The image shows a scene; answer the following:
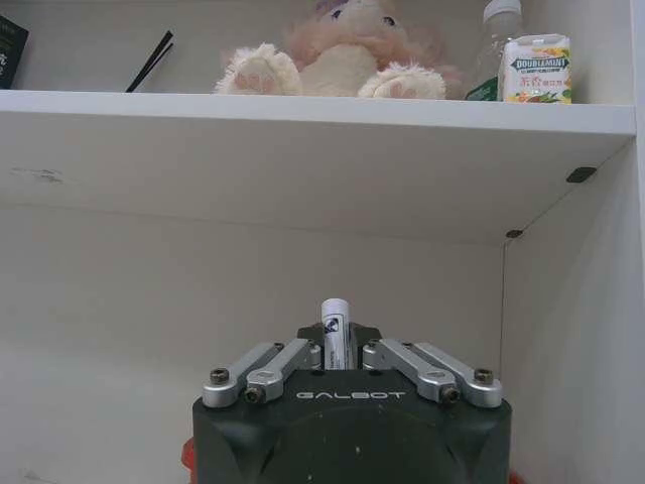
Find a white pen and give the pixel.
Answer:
(334, 321)

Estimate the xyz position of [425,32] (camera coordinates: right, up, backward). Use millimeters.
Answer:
(124, 245, -451)

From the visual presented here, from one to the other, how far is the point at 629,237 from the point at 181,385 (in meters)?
0.43

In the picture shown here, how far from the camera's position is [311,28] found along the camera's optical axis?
43.5 centimetres

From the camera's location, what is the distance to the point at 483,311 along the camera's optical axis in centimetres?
41.8

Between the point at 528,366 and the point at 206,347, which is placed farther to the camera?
the point at 206,347

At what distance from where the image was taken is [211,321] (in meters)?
0.46

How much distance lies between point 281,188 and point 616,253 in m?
0.24

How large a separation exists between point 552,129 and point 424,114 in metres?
0.07

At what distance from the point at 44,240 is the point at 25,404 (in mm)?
207

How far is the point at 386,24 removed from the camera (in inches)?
16.11

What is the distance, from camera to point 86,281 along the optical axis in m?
0.50

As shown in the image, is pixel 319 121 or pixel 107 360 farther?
pixel 107 360

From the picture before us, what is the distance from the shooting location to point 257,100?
0.24 meters

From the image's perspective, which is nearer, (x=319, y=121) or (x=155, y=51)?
(x=319, y=121)

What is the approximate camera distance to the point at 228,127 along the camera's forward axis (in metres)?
0.26

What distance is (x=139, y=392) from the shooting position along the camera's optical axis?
45.2cm

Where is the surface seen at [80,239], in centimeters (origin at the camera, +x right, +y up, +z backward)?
(-31.5, 0.7, -51.7)
